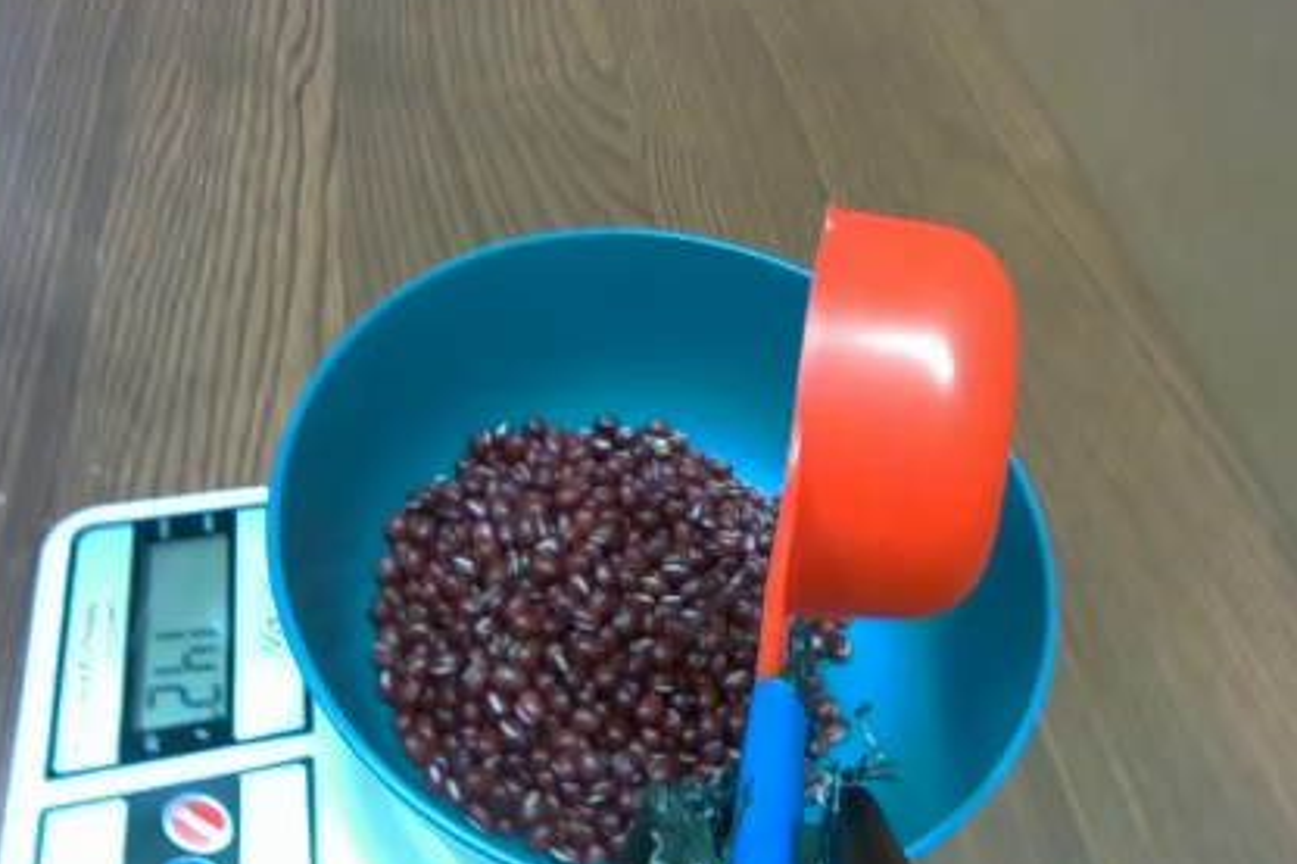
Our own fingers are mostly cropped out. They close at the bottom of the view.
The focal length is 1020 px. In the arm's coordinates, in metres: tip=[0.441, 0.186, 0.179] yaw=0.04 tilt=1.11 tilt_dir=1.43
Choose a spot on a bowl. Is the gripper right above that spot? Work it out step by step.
Bowl: pixel (578, 325)
Where the gripper would land: (794, 838)
Offset right in the picture ≈ -0.024 m
Offset up in the picture ≈ 0.165 m
Picture right, in the arm's axes = (cos(yaw), sin(yaw)) = (cos(0.04), sin(0.04)) = (0.999, 0.040)
Picture up, in the arm's axes = (-sin(yaw), cos(yaw)) = (-0.040, 0.999)
Move = offset right × picture right + offset up × picture up = -0.024 × (0.999, 0.040) + 0.165 × (-0.040, 0.999) = (-0.031, 0.164) m
Goal = tip + move = (0.441, 0.186) + (-0.031, 0.164) = (0.410, 0.350) m
Length of the move = √((-0.031)² + 0.164²) = 0.167 m
Lined up (within 0.02 m)? 0.167 ≥ 0.02, so no
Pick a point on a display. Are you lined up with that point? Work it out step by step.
Display: pixel (185, 628)
Where the gripper would land: (794, 838)
Offset right in the picture ≈ -0.101 m
Offset up in the picture ≈ 0.090 m
Picture right, in the arm's axes = (cos(yaw), sin(yaw)) = (cos(0.04), sin(0.04)) = (0.999, 0.040)
Picture up, in the arm's axes = (-sin(yaw), cos(yaw)) = (-0.040, 0.999)
Move = offset right × picture right + offset up × picture up = -0.101 × (0.999, 0.040) + 0.090 × (-0.040, 0.999) = (-0.104, 0.086) m
Goal = tip + move = (0.441, 0.186) + (-0.104, 0.086) = (0.337, 0.272) m
Length of the move = √((-0.104)² + 0.086²) = 0.135 m
Lined up (within 0.02 m)? 0.135 ≥ 0.02, so no
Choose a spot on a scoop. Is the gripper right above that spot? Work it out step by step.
Scoop: pixel (933, 394)
Where the gripper would land: (794, 838)
Offset right in the picture ≈ 0.010 m
Offset up in the picture ≈ 0.046 m
Picture right, in the arm's axes = (cos(yaw), sin(yaw)) = (cos(0.04), sin(0.04)) = (0.999, 0.040)
Picture up, in the arm's axes = (-sin(yaw), cos(yaw)) = (-0.040, 0.999)
Move = offset right × picture right + offset up × picture up = 0.010 × (0.999, 0.040) + 0.046 × (-0.040, 0.999) = (0.008, 0.046) m
Goal = tip + move = (0.441, 0.186) + (0.008, 0.046) = (0.449, 0.232) m
Length of the move = √(0.008² + 0.046²) = 0.047 m
Lined up (within 0.02 m)? 0.047 ≥ 0.02, so no
